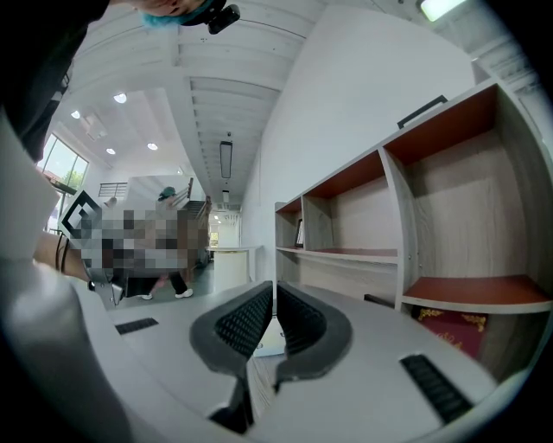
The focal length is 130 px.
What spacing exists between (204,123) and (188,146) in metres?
0.641

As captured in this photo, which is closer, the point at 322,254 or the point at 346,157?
the point at 322,254

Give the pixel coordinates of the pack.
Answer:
(266,338)

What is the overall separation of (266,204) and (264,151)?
848 millimetres

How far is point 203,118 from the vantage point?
1.546m

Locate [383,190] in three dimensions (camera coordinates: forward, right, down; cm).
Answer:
(29.9, 29.4, -7.9)

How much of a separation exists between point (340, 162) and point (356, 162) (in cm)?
23.7

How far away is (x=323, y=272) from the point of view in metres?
0.517

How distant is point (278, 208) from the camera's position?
27.67 inches

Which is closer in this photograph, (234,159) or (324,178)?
(324,178)

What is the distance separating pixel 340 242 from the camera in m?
0.446

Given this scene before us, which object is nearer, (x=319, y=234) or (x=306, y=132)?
(x=319, y=234)

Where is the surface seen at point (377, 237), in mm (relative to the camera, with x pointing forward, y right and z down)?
(314, 283, 51)

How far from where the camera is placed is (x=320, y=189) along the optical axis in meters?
0.421

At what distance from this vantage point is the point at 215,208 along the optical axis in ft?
14.405

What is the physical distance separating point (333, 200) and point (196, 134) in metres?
2.477

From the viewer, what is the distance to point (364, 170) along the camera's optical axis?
0.933 ft

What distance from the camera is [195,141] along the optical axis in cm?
194.2
